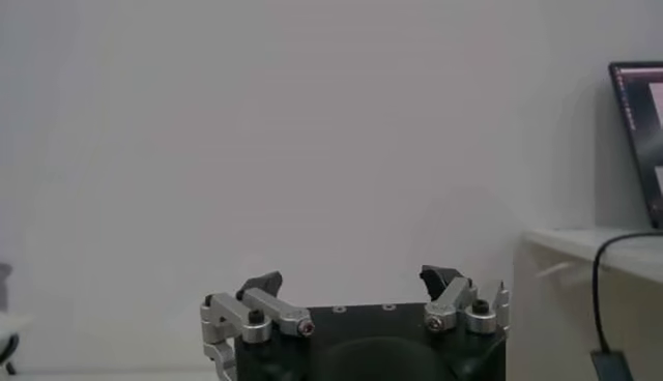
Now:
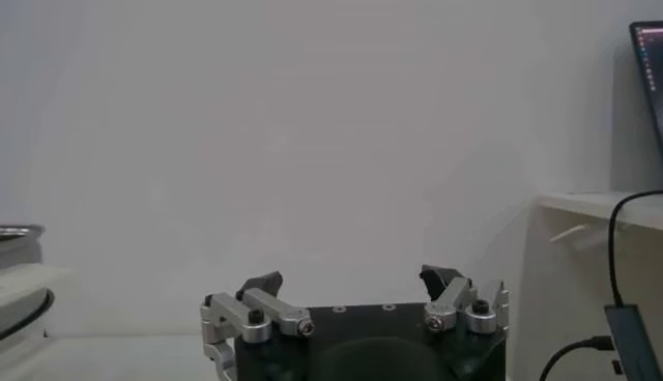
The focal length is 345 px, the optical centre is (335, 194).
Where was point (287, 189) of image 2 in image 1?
[273, 221]
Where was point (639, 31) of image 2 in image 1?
[618, 71]
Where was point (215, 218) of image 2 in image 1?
[199, 250]
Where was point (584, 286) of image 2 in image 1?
[572, 323]
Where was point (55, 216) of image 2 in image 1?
[32, 246]
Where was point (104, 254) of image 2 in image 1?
[82, 285]
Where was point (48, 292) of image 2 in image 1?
[12, 338]
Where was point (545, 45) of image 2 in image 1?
[529, 82]
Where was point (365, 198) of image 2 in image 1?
[351, 231]
